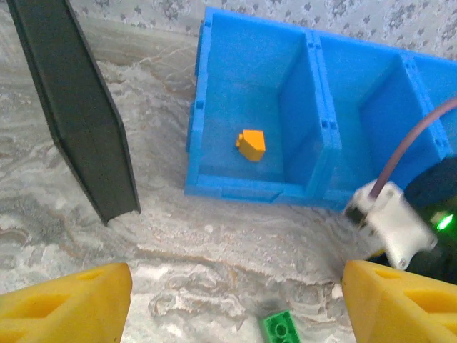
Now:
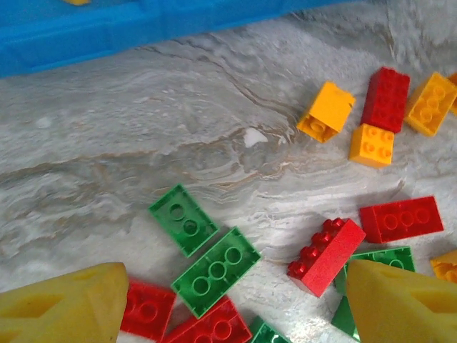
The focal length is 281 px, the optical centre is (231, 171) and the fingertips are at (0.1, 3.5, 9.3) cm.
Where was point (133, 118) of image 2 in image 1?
[263, 247]
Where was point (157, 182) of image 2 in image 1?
[267, 300]
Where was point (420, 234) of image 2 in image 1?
out of view
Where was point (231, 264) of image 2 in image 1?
out of view
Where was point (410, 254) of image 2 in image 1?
out of view
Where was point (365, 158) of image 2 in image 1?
out of view
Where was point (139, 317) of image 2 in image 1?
out of view
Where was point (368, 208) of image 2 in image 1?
out of view
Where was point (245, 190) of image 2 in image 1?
[324, 331]
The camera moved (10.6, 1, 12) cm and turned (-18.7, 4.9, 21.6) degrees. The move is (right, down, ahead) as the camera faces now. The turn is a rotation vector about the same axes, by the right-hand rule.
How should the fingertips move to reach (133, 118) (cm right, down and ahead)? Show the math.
Match in image 1: (263, 247)
Lens distortion: small
Corrected for the turn = (263, 247) rotated by (18.7, -4.9, -21.6) degrees = (247, 143)
Shift in x = 247 - 133 = 114 px
Pixels from centre = 247 - 231 = 16 px
Depth = (focal length × move right - pixels from centre × move ahead) / shift = (281 × 10.6 - 16 × 12) / 114 = (2978.6 - 192) / 114 = 2786.6 / 114 = 24.4 cm
Right of the camera = (x - centre x) × depth / focal length = (133 - 231) × 24.4 / 281 = -8.5 cm
Down from the camera = (y - centre y) × depth / focal length = (118 - 171) × 24.4 / 281 = -4.6 cm
From the fingertips = (right, down, depth) - fingertips = (-8.5, -4.6, 24.4) - (0.1, 3.5, 9.3) = (-8.6, -8.1, 15.1) cm
Between the fingers? no
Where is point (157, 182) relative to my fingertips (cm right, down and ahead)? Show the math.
Match in image 1: (267, 300)
Lens distortion: small
Corrected for the turn = (267, 300) rotated by (18.7, -4.9, -21.6) degrees = (266, 186)
Shift in x = 266 - 157 = 109 px
Pixels from centre = 266 - 231 = 35 px
Depth = (focal length × move right - pixels from centre × move ahead) / shift = (281 × 10.6 - 35 × 12) / 109 = (2978.6 - 420) / 109 = 2558.6 / 109 = 23.5 cm
Right of the camera = (x - centre x) × depth / focal length = (157 - 231) × 23.5 / 281 = -6.2 cm
Down from the camera = (y - centre y) × depth / focal length = (182 - 171) × 23.5 / 281 = 0.9 cm
From the fingertips = (right, down, depth) - fingertips = (-6.2, 0.9, 23.5) - (0.1, 3.5, 9.3) = (-6.3, -2.6, 14.2) cm
Between the fingers? no
